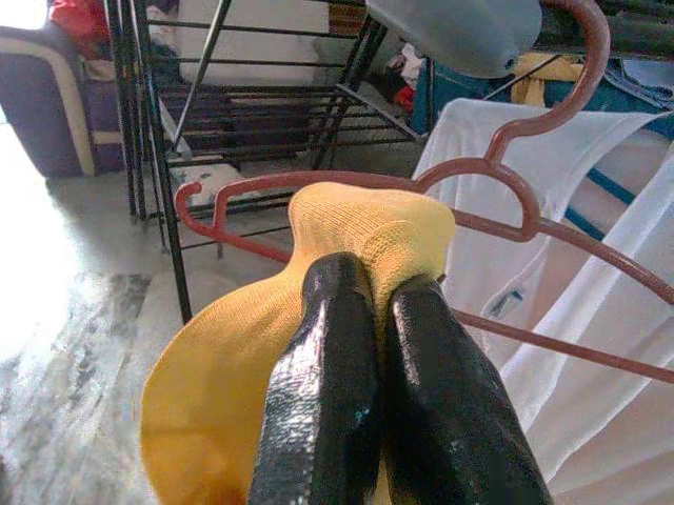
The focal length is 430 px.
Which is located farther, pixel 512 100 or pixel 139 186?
pixel 139 186

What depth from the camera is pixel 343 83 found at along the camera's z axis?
1072mm

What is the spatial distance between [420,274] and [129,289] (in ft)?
3.710

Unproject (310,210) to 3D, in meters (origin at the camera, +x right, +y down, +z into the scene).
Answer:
(-0.009, -0.011, 0.120)

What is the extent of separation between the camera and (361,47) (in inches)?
40.79

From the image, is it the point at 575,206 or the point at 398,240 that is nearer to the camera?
the point at 398,240

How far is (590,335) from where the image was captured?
35.5 cm

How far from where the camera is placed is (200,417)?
112 millimetres

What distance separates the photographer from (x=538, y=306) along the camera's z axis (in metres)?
0.402

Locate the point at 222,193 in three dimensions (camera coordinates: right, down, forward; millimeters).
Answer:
(-64, -31, 230)

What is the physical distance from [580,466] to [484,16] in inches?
17.13

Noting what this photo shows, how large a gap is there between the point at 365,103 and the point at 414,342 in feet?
3.224

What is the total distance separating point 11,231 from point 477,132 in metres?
1.284

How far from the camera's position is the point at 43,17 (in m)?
1.269

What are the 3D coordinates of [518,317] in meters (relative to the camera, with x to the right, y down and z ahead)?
(0.173, 0.065, 0.417)

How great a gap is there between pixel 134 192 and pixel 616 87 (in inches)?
43.81

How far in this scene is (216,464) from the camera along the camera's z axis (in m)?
0.109

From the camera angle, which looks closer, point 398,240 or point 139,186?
point 398,240

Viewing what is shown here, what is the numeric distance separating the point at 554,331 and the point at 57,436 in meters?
0.843

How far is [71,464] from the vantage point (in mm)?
729

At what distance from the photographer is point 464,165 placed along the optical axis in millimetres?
226

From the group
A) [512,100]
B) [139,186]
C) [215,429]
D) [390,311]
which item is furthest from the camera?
[139,186]

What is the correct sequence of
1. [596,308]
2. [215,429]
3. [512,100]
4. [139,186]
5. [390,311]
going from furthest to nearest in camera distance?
1. [139,186]
2. [512,100]
3. [596,308]
4. [215,429]
5. [390,311]
